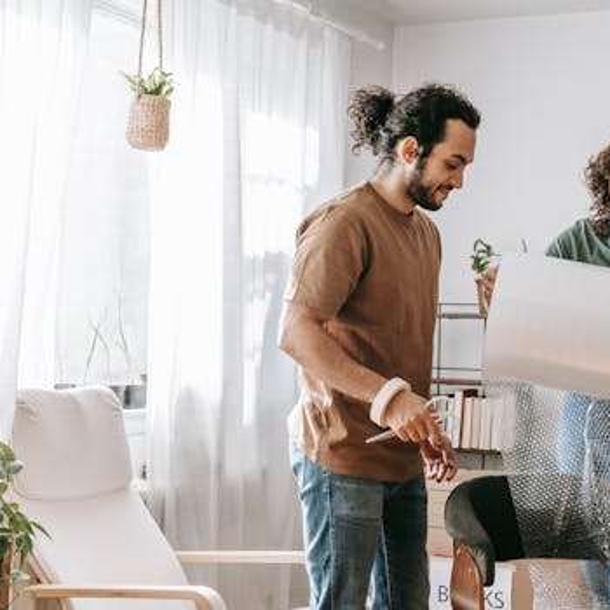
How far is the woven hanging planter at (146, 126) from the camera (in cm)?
272.3
